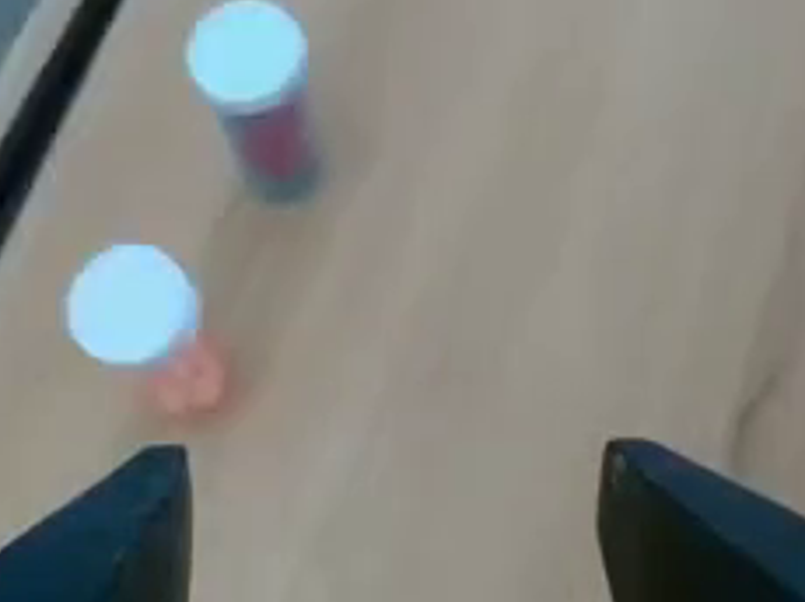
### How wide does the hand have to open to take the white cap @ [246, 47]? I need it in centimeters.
Around 2.8 cm across.

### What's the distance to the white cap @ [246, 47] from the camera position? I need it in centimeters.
It's roughly 25.7 cm from the lens.

